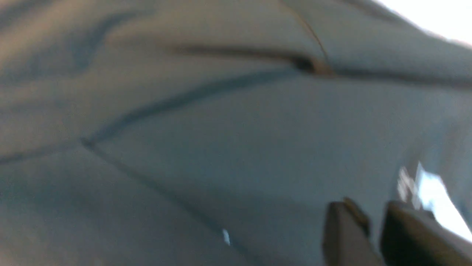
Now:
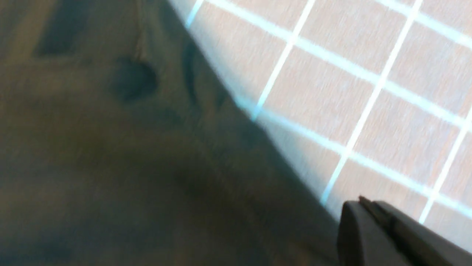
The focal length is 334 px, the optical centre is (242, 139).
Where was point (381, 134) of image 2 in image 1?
out of view
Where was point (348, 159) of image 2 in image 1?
out of view
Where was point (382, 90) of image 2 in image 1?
out of view
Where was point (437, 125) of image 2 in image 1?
out of view
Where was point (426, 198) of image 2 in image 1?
out of view
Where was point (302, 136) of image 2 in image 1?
out of view
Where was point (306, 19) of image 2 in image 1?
out of view
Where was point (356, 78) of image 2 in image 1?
out of view
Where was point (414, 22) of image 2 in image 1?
out of view
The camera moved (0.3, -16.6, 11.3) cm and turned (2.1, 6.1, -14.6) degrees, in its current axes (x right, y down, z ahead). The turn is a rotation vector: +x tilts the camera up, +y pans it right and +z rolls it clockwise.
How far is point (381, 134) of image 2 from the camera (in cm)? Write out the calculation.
Same point in image 1: out of view, so can't triangulate
Depth ≈ 16.9 cm
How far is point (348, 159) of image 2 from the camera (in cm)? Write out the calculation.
Same point in image 1: out of view, so can't triangulate
Depth ≈ 16.6 cm
